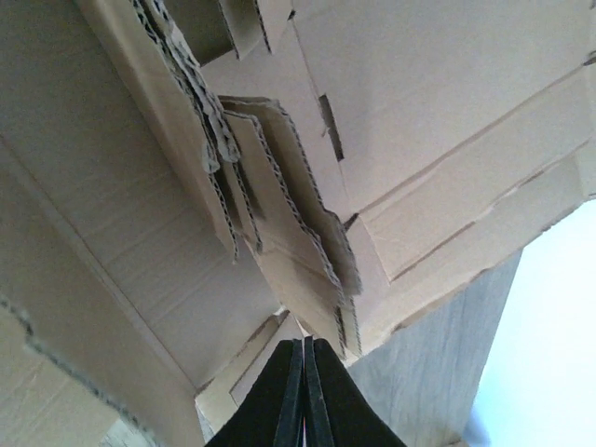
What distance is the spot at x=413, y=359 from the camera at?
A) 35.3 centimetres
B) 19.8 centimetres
A
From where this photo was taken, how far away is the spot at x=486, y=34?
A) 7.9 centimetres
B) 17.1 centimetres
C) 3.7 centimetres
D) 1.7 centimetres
B
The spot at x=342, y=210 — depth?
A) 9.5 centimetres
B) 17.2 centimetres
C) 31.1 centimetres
B
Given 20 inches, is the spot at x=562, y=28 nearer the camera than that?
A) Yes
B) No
A
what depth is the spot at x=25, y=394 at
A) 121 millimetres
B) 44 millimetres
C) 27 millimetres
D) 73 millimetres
A
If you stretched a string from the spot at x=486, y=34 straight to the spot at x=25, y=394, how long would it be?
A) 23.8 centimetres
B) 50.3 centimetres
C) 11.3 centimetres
A
